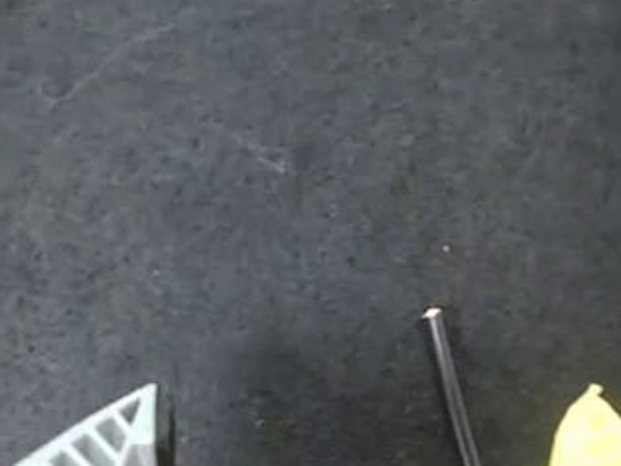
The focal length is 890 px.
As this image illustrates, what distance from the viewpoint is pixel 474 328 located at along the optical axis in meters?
0.145

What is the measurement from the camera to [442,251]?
0.476 ft

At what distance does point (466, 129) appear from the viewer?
5.75 inches

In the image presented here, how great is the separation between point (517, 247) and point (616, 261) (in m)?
0.015

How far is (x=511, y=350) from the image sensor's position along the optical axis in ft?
0.476

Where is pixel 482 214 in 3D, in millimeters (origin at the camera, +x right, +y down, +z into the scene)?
(27, -3, 146)

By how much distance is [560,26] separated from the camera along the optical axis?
0.484 feet

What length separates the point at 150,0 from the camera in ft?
0.471

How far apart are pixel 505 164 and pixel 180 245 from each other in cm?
5.3

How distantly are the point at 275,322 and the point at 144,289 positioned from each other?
22 mm

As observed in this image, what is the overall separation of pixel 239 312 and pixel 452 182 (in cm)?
3.9

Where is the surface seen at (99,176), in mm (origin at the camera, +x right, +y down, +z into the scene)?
(-34, -9, 142)

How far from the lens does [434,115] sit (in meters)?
0.146

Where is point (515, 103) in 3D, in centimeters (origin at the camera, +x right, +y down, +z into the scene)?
(3.2, -2.0, 14.7)

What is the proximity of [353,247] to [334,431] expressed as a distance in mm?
29

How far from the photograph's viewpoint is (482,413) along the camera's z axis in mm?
145

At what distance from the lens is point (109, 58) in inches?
5.62

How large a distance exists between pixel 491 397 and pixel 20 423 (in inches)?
2.97
